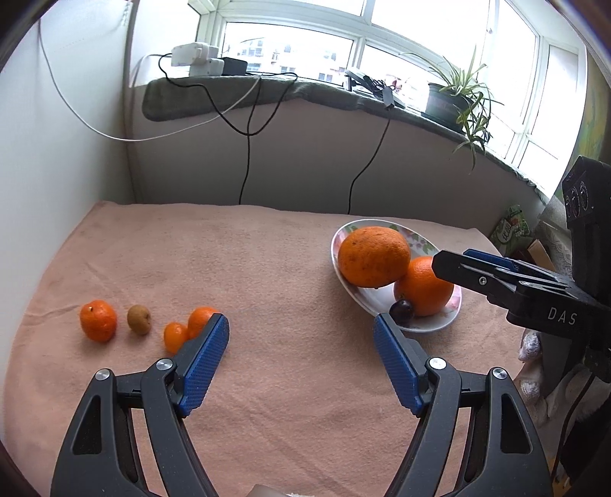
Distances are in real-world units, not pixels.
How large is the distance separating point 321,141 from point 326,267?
0.900 ft

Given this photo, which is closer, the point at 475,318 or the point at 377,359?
the point at 377,359

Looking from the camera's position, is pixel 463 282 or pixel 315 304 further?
pixel 315 304

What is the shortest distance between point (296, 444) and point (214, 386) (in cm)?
7.8

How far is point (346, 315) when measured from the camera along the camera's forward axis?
232 mm

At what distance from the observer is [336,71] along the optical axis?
0.935 m

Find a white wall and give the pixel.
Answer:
(57, 172)

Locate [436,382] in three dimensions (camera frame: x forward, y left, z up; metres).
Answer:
(0.062, -0.046, -0.044)

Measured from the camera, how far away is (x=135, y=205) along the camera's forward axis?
30.5 cm

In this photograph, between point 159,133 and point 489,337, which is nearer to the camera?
point 489,337

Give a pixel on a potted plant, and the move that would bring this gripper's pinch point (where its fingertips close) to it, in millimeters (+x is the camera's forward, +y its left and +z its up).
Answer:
(454, 99), offset (263, -379, 416)

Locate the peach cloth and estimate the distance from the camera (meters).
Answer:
(248,268), 0.255 meters

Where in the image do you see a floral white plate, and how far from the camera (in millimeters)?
(431, 325), 205 millimeters

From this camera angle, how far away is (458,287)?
24.7cm

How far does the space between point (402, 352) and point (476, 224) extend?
33.21 inches

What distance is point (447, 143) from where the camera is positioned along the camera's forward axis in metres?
0.450

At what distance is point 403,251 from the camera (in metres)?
0.195

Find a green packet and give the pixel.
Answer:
[509,228]

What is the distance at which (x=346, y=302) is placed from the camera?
0.245 metres

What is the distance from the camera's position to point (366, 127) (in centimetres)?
41.2

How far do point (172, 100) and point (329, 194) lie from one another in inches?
15.01

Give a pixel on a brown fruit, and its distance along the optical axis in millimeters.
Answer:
[138, 319], 164 millimeters

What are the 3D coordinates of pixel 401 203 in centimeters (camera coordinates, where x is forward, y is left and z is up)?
(54.9, -25.4, 13.0)
